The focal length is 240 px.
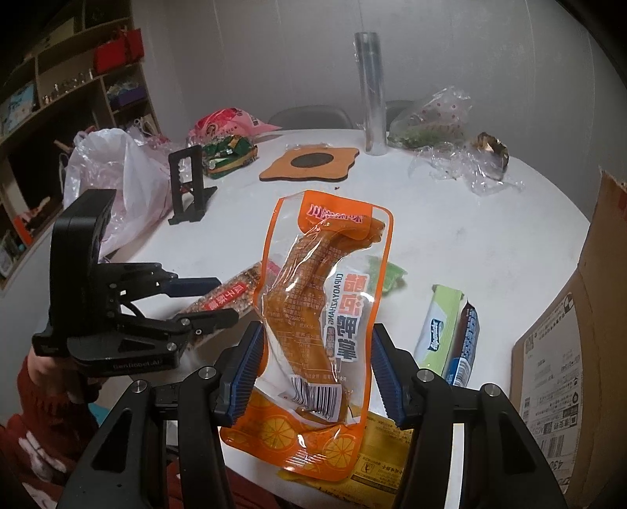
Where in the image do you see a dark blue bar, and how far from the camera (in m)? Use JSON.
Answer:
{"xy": [466, 341], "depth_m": 0.161}

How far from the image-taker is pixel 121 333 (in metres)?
0.12

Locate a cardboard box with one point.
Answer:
[576,345]

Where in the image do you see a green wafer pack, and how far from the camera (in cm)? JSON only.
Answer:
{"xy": [437, 323], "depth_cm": 18.9}

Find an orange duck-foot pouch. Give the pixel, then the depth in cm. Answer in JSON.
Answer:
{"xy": [325, 313], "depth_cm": 12.5}

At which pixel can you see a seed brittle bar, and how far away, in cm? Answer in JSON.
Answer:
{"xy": [231, 293], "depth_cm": 21.4}

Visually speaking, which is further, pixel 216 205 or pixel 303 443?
pixel 216 205

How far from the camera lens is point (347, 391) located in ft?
0.37

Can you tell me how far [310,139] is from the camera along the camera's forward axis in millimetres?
649

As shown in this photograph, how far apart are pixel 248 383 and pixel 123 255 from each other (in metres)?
0.45

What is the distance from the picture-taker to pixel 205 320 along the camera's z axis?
171mm

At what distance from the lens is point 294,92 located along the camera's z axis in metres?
0.99

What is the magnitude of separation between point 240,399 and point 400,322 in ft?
0.58

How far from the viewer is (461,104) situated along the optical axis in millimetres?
344

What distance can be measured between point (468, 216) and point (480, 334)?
0.21m

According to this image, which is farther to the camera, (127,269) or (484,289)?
(484,289)

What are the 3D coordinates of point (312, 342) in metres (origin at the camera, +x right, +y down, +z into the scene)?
(0.000, 0.039, 0.121)

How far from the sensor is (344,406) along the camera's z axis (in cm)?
11.1

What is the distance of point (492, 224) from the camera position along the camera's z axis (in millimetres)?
290

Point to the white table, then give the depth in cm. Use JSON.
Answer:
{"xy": [490, 242], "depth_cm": 26.5}

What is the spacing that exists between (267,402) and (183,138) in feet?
5.90

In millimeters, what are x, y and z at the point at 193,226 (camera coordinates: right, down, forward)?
(-212, -73, 388)

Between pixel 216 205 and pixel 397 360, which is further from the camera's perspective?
pixel 216 205
